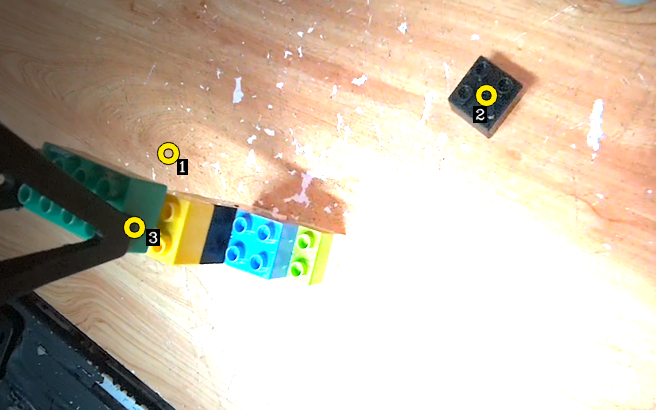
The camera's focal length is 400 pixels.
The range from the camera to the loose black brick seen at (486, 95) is 228 millimeters.
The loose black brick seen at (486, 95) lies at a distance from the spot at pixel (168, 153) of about 256 millimeters.
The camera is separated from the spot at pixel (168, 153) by 353 millimeters.
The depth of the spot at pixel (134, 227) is 193 millimeters.
